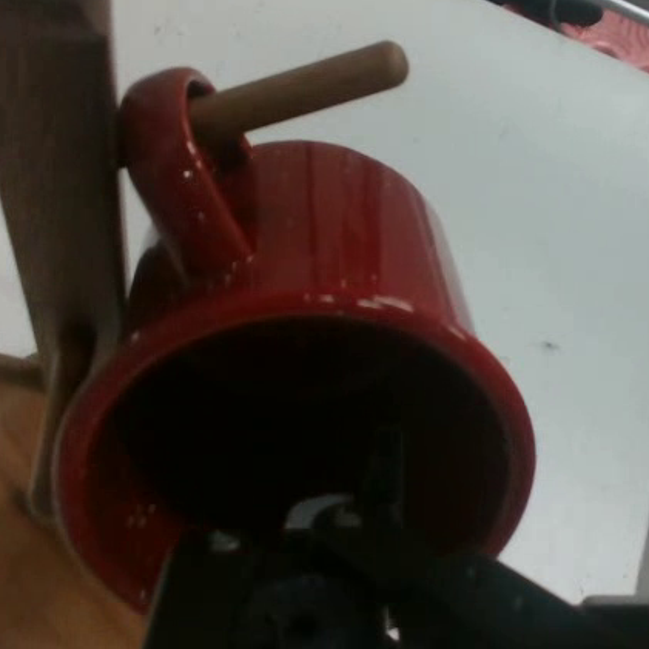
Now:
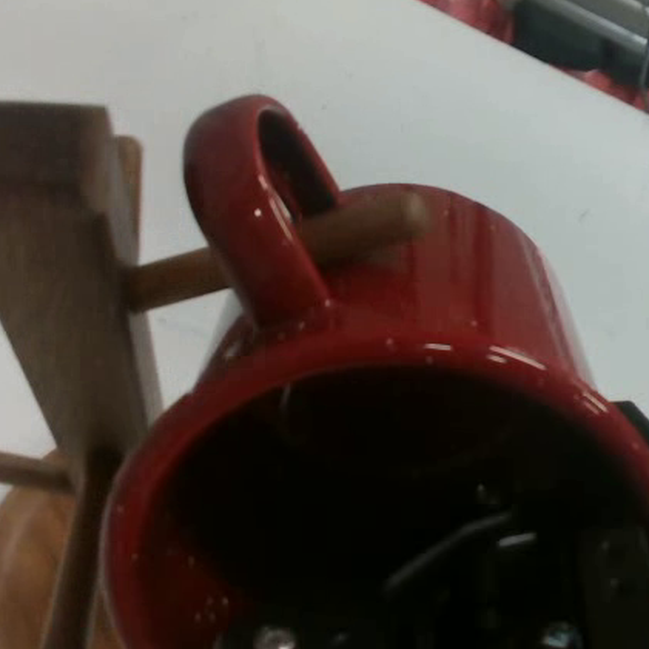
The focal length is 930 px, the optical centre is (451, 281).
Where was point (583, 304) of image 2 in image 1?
[510, 218]
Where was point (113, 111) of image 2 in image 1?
hidden
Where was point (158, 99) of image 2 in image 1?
hidden
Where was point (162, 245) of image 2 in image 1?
hidden
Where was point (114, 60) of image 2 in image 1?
out of view
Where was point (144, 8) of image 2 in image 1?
out of view
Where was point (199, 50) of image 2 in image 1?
out of view
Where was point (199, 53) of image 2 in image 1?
out of view
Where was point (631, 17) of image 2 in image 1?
out of view
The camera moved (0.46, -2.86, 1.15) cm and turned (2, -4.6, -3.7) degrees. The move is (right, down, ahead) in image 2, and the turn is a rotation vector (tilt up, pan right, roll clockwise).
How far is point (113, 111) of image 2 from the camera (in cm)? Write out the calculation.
In image 1: hidden, so can't triangulate
Estimated depth ≈ 53.8 cm
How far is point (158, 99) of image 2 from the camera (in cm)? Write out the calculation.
In image 1: hidden, so can't triangulate
Estimated depth ≈ 54.9 cm
